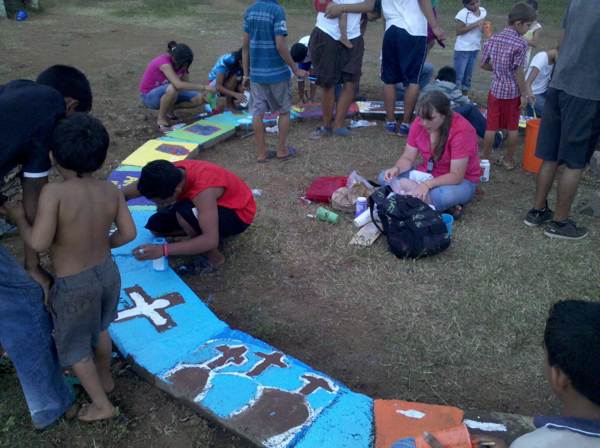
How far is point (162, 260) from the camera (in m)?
3.09
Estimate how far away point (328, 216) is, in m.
3.90
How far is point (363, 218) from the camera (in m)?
3.77
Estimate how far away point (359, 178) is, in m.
4.19
